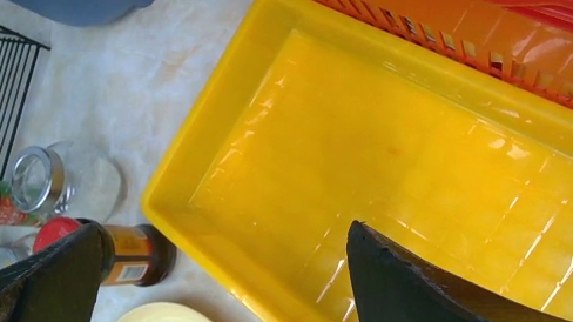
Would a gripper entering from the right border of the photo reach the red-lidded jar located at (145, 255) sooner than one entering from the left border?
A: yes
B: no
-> B
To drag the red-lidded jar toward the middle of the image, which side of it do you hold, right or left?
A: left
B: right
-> B
